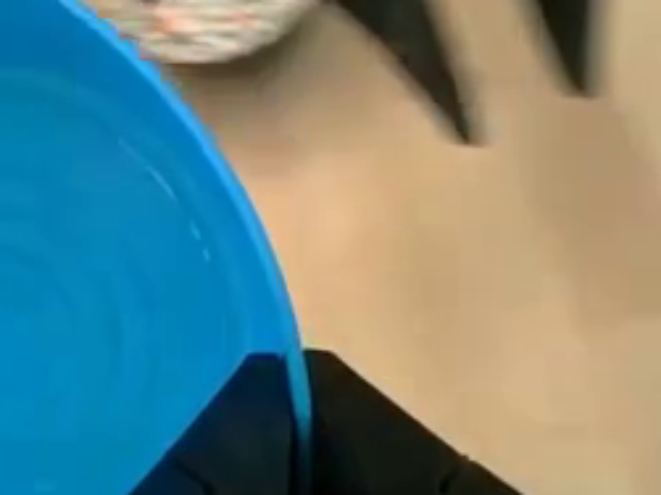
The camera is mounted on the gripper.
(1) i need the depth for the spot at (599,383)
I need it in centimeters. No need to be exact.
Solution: ~35 centimeters.
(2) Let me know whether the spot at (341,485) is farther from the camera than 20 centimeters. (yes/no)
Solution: No.
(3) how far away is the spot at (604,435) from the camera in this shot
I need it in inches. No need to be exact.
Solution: ~13 inches.
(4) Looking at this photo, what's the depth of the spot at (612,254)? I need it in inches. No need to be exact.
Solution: ~14 inches.
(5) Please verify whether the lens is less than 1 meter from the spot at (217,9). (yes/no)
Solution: Yes.
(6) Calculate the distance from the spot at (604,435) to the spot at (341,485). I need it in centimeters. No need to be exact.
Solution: ~29 centimeters.
